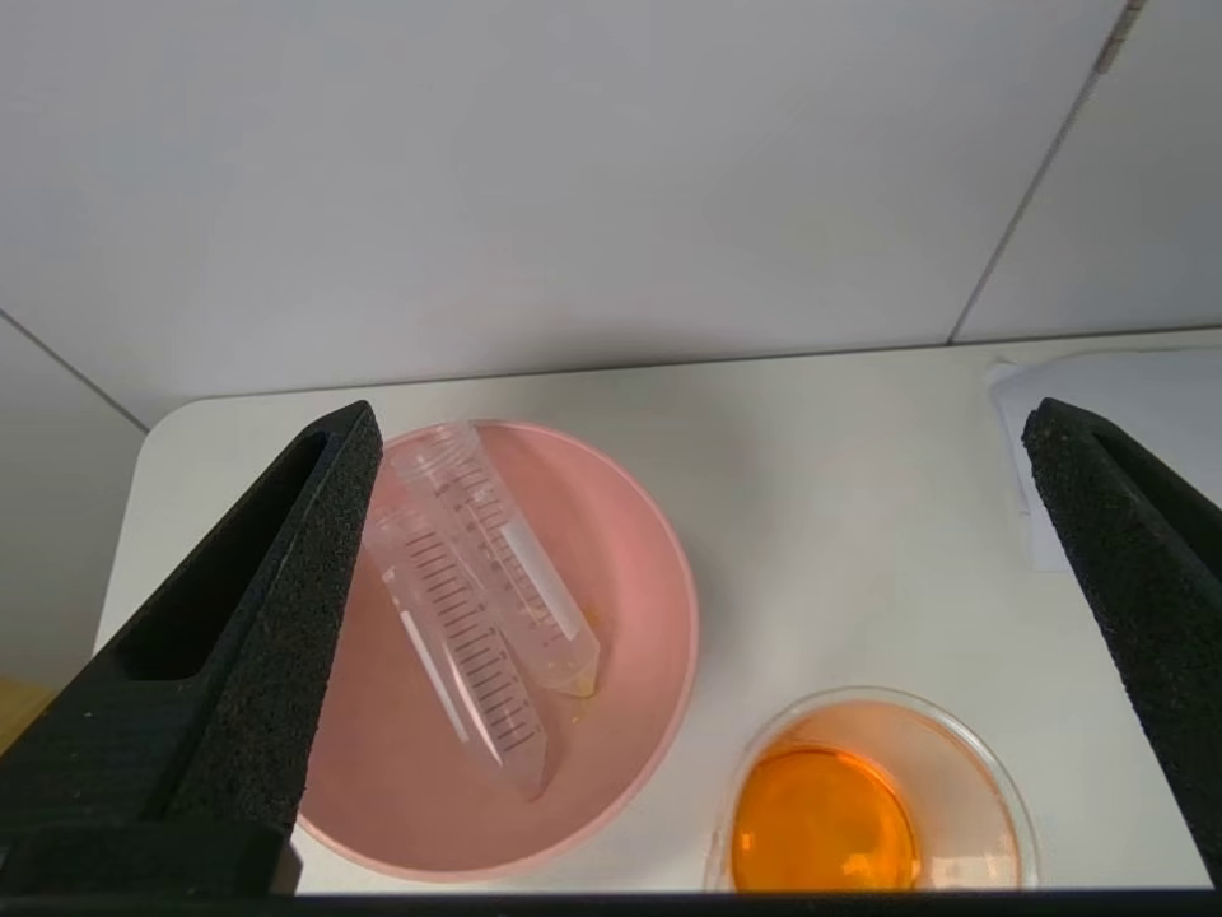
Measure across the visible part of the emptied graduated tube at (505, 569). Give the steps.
Physical size ~ 11.8 cm
Edge pixels: (424, 430), (579, 696)
Apparent size = sqrt((579 - 424)**2 + (696 - 430)**2) = 308 px
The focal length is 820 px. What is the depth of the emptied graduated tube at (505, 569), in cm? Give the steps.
Distance from the camera = focal length * physical size / apparent size = 820 * 11.8 / 308 = 31.4 cm
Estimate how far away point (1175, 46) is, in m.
0.254
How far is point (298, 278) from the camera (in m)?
0.318
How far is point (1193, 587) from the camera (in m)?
0.085
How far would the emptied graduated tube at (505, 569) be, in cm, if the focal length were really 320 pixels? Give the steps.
Distance from the camera = focal length * physical size / apparent size = 320 * 11.8 / 308 = 12.3 cm
